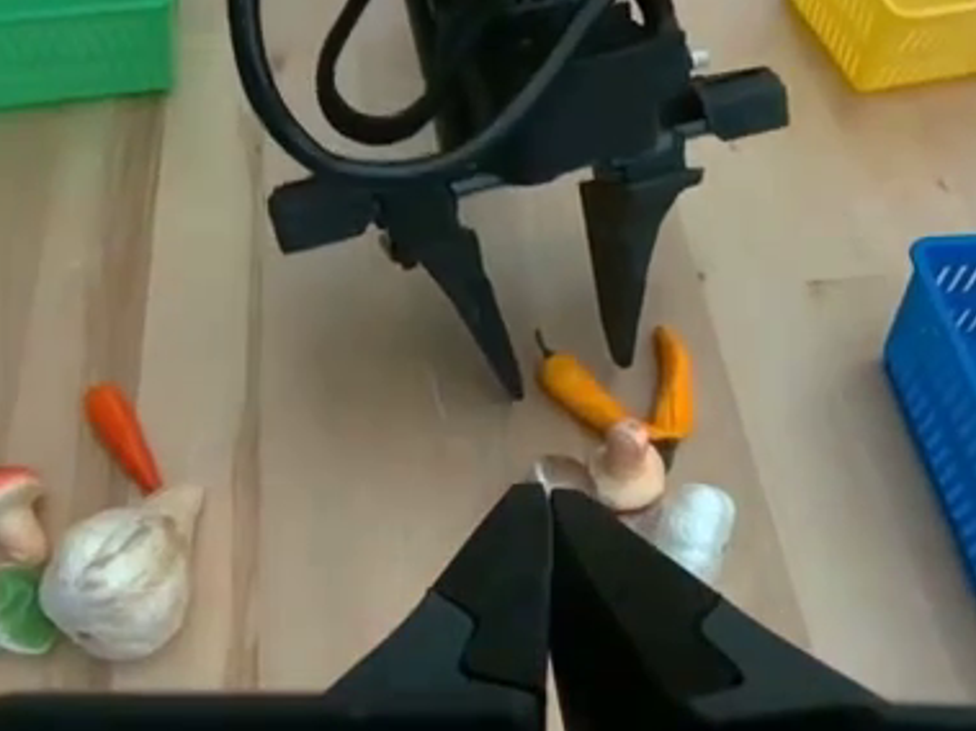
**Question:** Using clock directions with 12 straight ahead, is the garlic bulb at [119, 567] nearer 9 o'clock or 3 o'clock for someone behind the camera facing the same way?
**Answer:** 9 o'clock

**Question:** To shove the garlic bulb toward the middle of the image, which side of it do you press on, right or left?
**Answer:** left

